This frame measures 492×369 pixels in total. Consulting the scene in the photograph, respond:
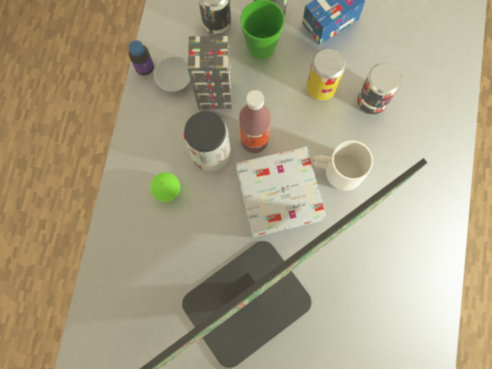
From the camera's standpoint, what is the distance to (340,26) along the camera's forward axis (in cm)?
118.3

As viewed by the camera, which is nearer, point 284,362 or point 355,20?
point 284,362

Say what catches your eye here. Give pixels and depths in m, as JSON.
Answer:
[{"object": "monitor", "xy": [266, 307], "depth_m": 1.062}, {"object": "cup", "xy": [261, 25], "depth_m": 1.177}]

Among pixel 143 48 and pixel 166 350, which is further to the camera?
pixel 143 48

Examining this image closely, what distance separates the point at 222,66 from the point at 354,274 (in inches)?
19.17

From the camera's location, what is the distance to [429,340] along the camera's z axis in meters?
1.054

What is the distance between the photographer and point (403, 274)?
1083 millimetres

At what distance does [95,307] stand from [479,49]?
3.255 ft

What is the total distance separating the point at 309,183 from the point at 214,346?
14.48 inches

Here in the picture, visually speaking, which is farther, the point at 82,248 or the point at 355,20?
the point at 82,248

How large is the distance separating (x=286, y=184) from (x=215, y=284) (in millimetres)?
246

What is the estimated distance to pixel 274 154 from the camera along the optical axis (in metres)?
1.073

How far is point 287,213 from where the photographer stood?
1.046 m

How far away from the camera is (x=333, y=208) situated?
3.662ft

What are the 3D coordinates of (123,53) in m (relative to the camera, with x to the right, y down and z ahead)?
(-0.483, -0.517, 2.118)

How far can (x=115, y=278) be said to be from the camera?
3.569 ft

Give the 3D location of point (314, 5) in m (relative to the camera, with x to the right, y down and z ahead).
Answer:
(0.145, -0.380, 1.142)

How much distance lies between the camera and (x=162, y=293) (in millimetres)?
1080
